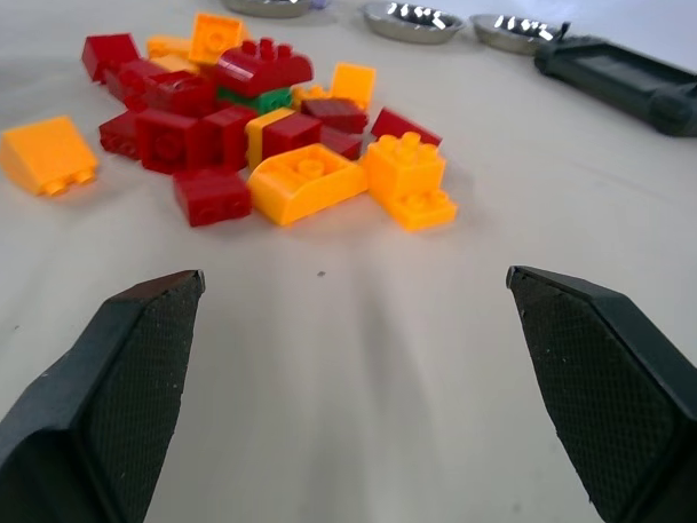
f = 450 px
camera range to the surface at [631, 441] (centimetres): 6.5
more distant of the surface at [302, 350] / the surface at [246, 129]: surface at [246, 129]
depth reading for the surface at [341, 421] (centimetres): 15.0
